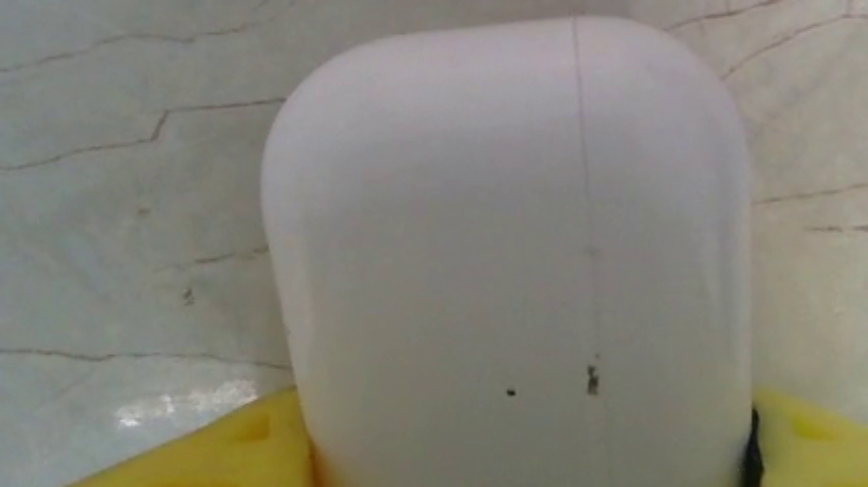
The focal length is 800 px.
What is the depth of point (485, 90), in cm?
6.8
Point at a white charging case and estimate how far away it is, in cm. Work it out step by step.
Location: (506, 206)
Opposite edges: (285, 310), (749, 305)
Size in pixels = sqrt((749 - 285)**2 + (310 - 305)**2) = 464 px
Physical size ~ 4.3 cm
Depth = focal length * physical size / size in pixels = 800 * 4.3 / 464 = 7.4 cm
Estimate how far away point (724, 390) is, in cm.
7.3
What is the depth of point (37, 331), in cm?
9.3
